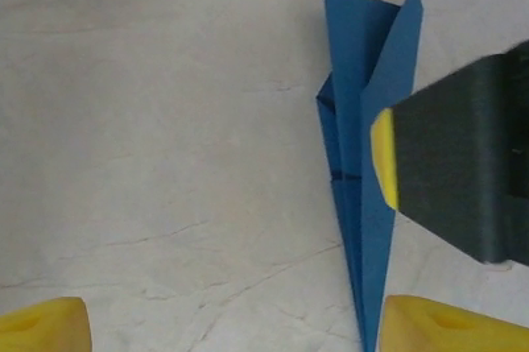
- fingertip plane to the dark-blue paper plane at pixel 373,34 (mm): 208
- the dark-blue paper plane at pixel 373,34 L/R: right
